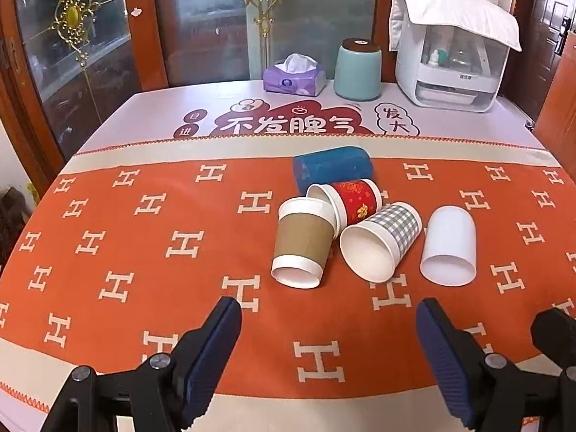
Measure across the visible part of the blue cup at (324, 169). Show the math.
True size ≈ 11.2 cm
Opposite edges: (294, 176), (370, 159)
Size in pixels = sqrt((370 - 294)^2 + (176 - 159)^2) = 78 px
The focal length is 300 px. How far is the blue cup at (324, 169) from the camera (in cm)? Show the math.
Depth = focal length * true size / size in pixels = 300 * 11.2 / 78 = 43.1 cm
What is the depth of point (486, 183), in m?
0.491
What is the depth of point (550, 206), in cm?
46.5
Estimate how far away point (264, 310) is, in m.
0.315
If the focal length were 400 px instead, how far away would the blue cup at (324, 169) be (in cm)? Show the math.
Depth = focal length * true size / size in pixels = 400 * 11.2 / 78 = 57.4 cm
